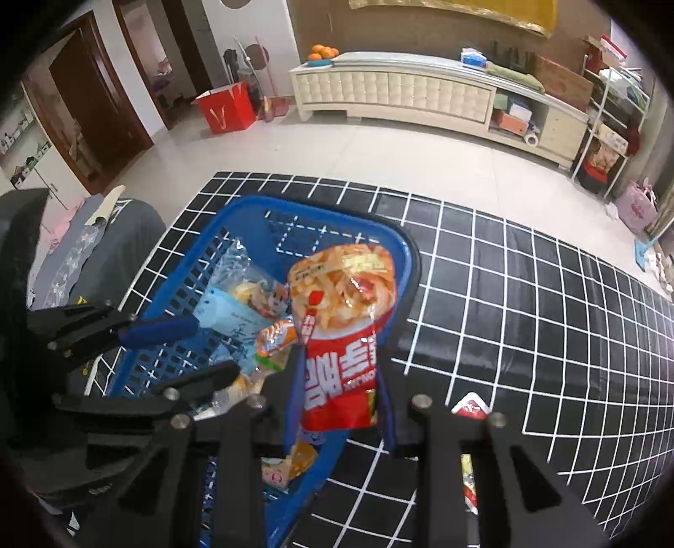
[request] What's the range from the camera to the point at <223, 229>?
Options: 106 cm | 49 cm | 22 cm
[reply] 22 cm
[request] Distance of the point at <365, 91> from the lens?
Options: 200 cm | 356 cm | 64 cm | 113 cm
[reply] 113 cm
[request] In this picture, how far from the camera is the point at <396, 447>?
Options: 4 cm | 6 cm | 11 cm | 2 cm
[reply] 6 cm
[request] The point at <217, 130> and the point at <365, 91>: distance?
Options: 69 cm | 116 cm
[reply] 116 cm
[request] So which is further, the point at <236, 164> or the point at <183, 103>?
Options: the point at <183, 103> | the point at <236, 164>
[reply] the point at <183, 103>
